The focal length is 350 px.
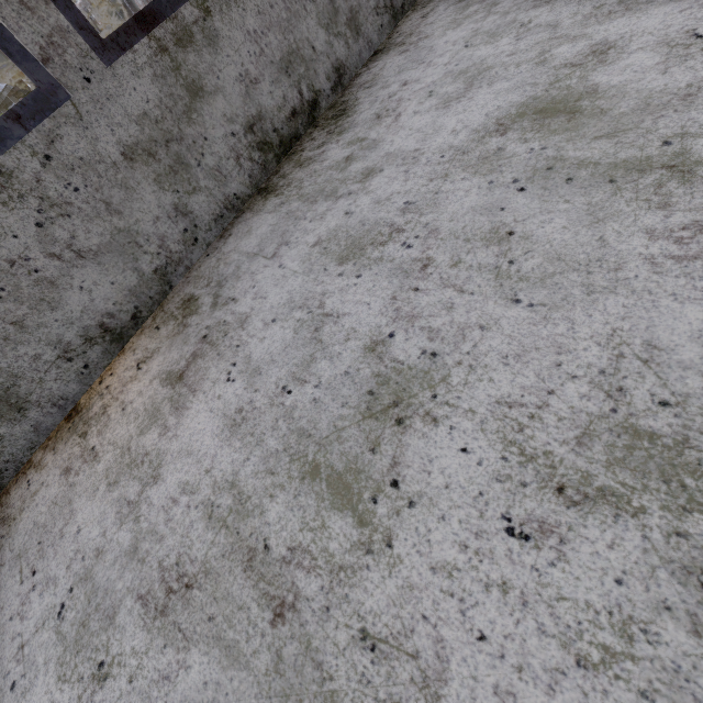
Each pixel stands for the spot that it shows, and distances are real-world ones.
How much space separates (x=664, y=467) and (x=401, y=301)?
740 mm

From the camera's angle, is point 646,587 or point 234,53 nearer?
point 646,587

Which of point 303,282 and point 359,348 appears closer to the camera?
point 359,348

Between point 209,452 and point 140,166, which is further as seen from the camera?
point 140,166

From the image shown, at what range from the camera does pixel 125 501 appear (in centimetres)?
120

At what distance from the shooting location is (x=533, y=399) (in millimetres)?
793

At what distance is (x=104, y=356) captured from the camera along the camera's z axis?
1.77 meters

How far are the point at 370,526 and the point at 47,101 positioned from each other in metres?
1.97

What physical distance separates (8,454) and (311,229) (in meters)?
1.70

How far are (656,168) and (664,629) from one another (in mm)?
1098

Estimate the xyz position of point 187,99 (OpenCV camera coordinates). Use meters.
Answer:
(-0.82, -1.27, 1.77)

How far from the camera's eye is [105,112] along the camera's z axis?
1543 millimetres

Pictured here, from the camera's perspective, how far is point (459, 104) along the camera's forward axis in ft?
5.38

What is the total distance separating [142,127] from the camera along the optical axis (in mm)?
1654

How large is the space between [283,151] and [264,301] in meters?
1.31

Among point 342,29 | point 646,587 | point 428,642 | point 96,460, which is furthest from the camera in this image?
point 342,29

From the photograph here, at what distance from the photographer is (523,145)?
1.28m

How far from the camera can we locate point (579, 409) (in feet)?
2.43

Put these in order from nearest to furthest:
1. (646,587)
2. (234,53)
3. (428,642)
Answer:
(646,587) < (428,642) < (234,53)

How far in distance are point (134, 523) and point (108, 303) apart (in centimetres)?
110

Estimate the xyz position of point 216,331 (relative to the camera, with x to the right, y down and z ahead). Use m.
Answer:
(-0.58, -0.09, 1.52)

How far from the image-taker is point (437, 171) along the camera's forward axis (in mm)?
1429

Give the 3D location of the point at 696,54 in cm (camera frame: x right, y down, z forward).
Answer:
(112, -97, 114)
